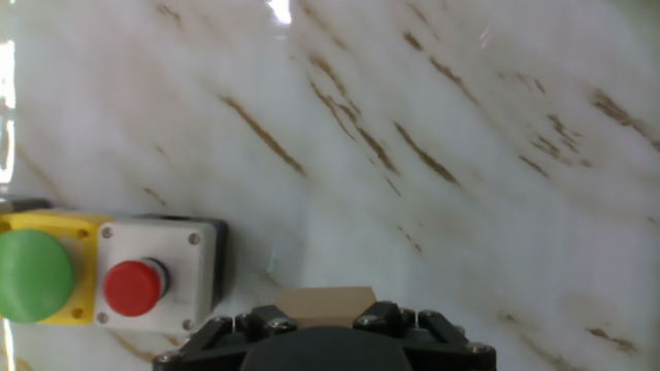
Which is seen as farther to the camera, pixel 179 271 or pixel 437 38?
pixel 437 38

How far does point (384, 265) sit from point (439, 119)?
12.7 centimetres

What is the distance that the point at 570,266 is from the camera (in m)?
0.38

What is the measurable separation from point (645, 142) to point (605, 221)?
71mm

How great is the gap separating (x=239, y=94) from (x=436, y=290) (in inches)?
8.89

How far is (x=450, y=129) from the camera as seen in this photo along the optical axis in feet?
1.24

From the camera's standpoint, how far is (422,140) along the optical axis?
0.38 metres

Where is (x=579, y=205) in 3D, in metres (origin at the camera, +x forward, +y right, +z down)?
(0.380, 0.199, 0.020)

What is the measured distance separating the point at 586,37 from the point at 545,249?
0.571 ft

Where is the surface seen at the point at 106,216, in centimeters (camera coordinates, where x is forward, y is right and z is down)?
(34.1, -16.5, 2.6)

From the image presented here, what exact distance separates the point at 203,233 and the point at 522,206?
0.25 metres

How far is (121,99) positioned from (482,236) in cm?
31.2

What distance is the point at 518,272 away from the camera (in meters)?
0.38

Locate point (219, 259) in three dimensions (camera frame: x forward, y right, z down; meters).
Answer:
(0.356, -0.087, 0.060)

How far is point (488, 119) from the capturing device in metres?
0.38

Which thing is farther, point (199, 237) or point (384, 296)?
point (384, 296)

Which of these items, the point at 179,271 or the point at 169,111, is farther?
the point at 169,111

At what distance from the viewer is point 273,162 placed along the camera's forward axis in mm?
378

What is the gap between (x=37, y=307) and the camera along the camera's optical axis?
0.29 metres

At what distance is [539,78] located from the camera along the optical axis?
0.38m

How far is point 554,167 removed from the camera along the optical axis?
1.243 ft
